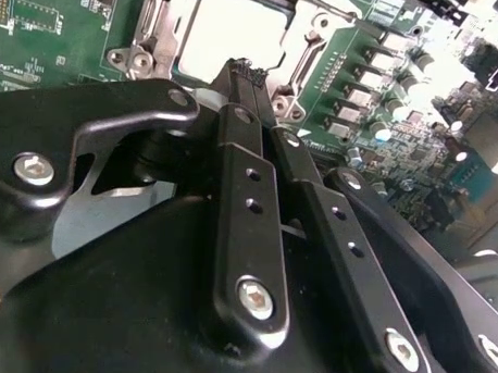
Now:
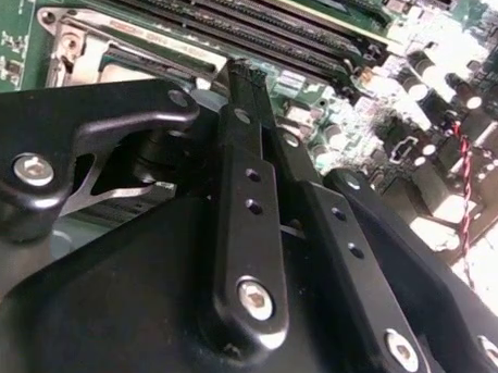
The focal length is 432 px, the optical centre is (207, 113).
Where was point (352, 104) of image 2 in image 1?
[457, 26]
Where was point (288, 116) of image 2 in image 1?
[384, 44]
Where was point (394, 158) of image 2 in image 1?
[490, 85]
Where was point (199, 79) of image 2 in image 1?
[300, 1]
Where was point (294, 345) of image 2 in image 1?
on the gripper
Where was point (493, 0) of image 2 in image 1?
out of view
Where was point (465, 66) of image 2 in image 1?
out of view
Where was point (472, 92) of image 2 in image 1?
out of view
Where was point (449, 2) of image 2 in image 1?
out of view
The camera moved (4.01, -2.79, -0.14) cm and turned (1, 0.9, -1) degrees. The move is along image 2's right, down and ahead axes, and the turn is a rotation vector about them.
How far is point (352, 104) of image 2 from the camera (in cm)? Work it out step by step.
In image 1: (457, 26)
Lens distortion: small
With the camera's turn undone = (457, 26) rotated by (-1, -0.9, 1) degrees = (449, 39)
Shift in x = 449 - 352 = 97 px
Pixels from centre = 449 - 207 = 242 px
Depth = (focal length * move right - pixels from centre * move ahead) / shift = (432 * 4.01 - 242 * (-0.14)) / 97 = (1732.32 - (-33.88)) / 97 = 1766.2 / 97 = 18.2 cm
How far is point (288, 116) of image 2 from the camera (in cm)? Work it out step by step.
In image 1: (384, 44)
Lens distortion: small
With the camera's turn undone = (384, 44) rotated by (-1, -0.9, 1) degrees = (377, 55)
Shift in x = 377 - 288 = 89 px
Pixels from centre = 377 - 207 = 170 px
Depth = (focal length * move right - pixels from centre * move ahead) / shift = (432 * 4.01 - 170 * (-0.14)) / 89 = (1732.32 - (-23.8)) / 89 = 1756.12 / 89 = 19.7 cm
